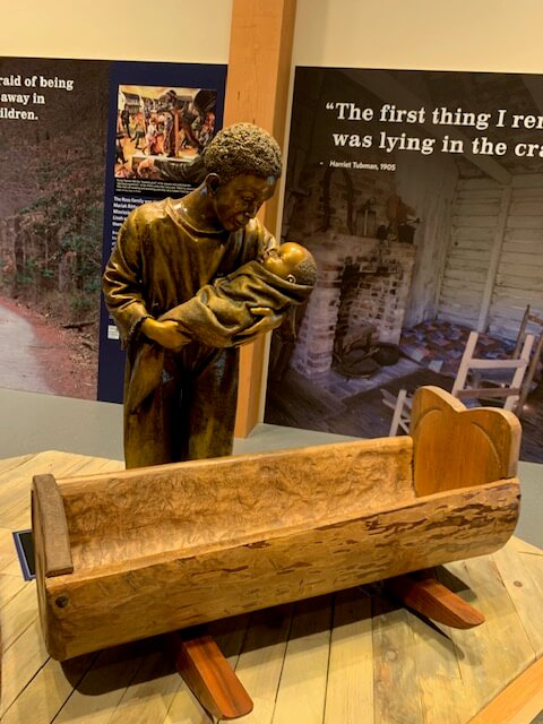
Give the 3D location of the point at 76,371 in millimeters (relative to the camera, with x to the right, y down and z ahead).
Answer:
(-1150, 57, 3439)

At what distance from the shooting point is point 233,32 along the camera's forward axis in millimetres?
2721

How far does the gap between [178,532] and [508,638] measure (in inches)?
36.3

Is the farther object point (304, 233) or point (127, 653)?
point (304, 233)

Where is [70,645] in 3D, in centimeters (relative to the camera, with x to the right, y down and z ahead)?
(-38, 53, 110)

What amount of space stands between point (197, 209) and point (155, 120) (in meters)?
1.75

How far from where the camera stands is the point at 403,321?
3.06 m

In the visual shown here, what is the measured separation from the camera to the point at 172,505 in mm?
1601

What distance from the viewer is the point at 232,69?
2738 mm

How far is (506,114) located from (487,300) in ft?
2.87

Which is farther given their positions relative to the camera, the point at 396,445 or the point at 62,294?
the point at 62,294

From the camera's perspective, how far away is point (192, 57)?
2.92 m

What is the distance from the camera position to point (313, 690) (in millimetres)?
1307

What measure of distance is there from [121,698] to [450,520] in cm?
85

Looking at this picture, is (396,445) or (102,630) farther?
(396,445)

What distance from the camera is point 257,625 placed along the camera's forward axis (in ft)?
4.91

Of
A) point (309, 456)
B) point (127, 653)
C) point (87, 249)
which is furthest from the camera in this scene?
point (87, 249)

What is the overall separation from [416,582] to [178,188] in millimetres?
2252

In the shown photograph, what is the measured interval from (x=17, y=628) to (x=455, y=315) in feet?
7.89

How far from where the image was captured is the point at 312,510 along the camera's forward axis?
1.79 metres

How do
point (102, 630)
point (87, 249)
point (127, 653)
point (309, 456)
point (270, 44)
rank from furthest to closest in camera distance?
point (87, 249) → point (270, 44) → point (309, 456) → point (127, 653) → point (102, 630)

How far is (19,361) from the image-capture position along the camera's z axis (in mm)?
3512

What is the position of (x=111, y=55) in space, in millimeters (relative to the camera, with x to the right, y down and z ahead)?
(-824, -1575, 3002)
